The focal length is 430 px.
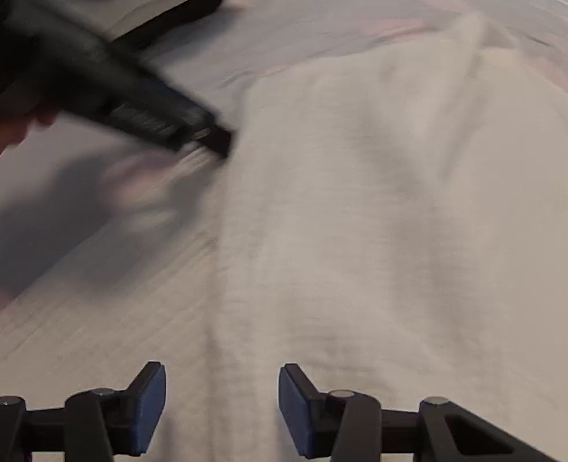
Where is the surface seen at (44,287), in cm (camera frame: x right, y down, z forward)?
(-13.8, 3.1, 22.3)

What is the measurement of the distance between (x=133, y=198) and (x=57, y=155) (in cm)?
9.0

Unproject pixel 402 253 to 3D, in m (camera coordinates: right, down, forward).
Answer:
(0.067, 0.012, 0.239)

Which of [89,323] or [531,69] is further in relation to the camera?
[531,69]

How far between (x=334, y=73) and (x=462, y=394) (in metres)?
0.242

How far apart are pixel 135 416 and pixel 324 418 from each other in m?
0.044

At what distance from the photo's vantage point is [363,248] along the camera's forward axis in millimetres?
241

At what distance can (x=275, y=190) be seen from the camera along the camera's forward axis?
26.5 centimetres

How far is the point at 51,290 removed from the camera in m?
0.221

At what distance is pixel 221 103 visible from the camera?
323 mm

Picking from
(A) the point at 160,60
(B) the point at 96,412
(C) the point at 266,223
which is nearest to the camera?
(B) the point at 96,412

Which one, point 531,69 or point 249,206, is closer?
point 249,206

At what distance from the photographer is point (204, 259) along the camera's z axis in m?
0.235

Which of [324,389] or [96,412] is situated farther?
[324,389]

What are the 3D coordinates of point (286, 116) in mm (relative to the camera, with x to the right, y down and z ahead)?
(3, -81, 301)

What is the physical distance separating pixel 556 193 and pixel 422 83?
0.137 m

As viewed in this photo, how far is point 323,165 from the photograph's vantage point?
27.9 cm

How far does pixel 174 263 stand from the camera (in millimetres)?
234

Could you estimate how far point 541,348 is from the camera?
20.0 centimetres

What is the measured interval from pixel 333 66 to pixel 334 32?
3.94 inches

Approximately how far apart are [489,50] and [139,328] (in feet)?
1.370

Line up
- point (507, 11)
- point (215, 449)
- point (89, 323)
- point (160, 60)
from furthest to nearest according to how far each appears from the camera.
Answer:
point (507, 11)
point (160, 60)
point (89, 323)
point (215, 449)

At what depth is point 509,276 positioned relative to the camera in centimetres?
23.0
